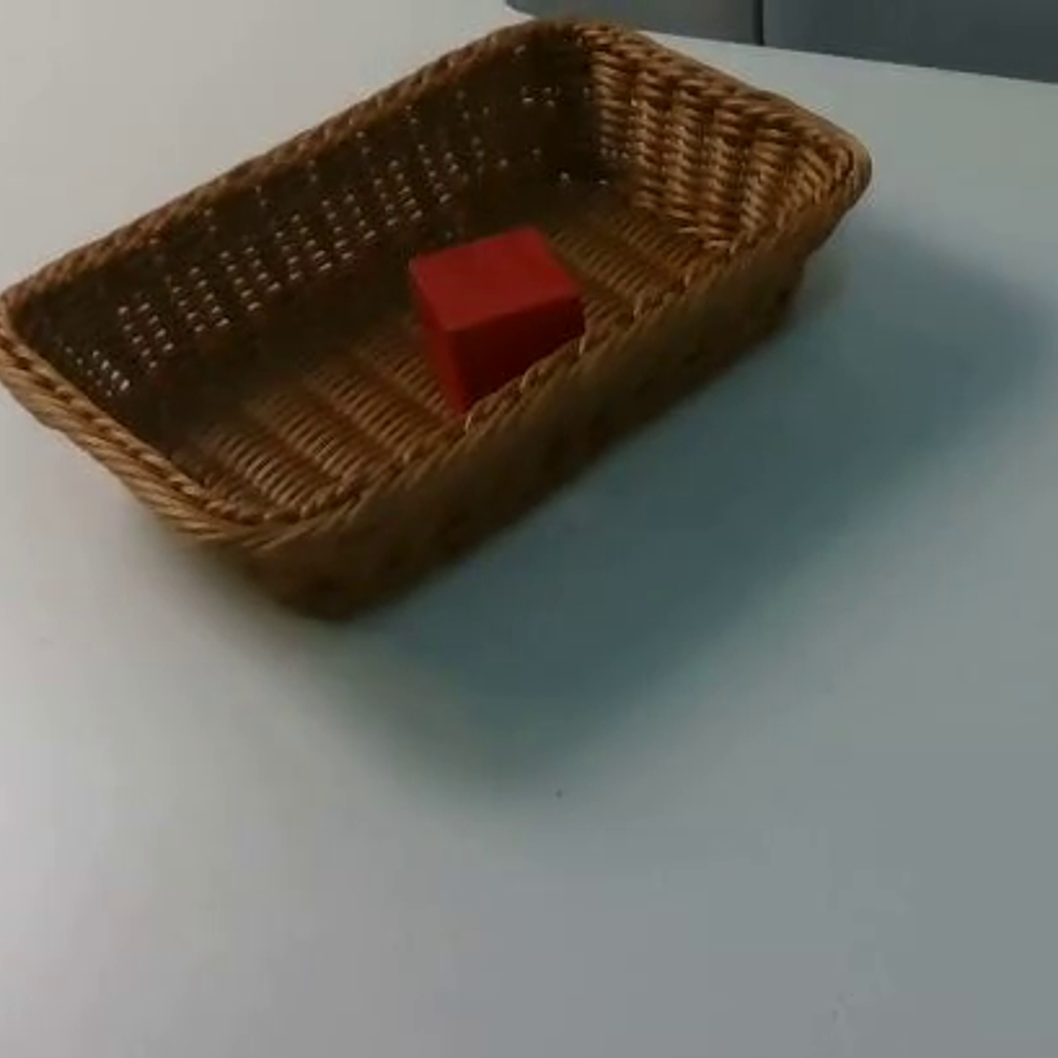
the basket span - 29 centimeters
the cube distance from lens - 55 centimeters
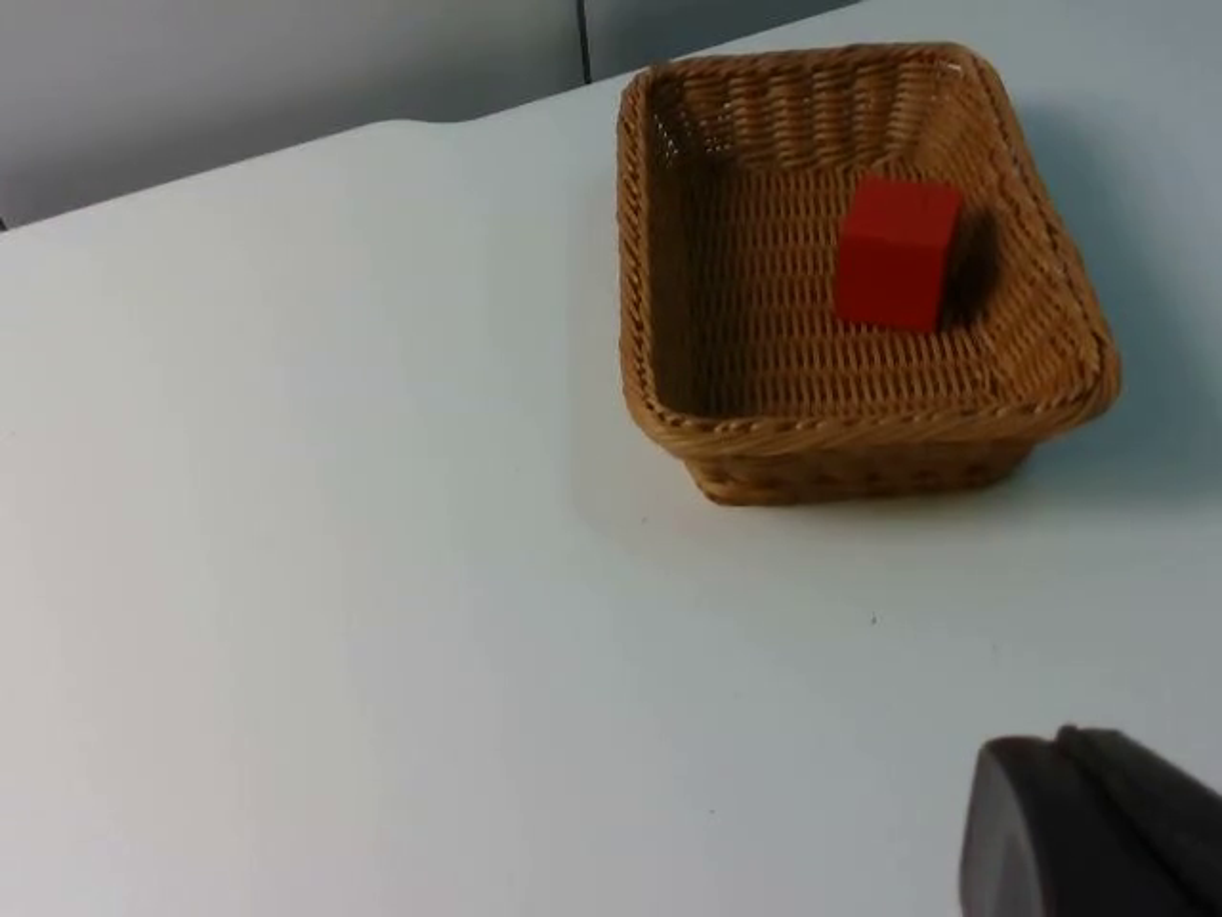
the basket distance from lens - 54 centimeters
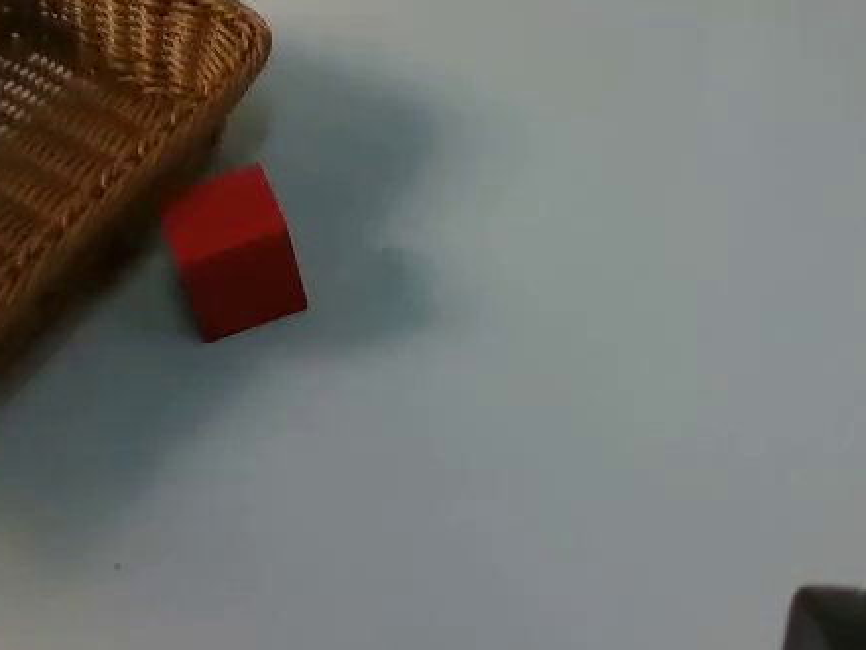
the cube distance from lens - 49 centimeters
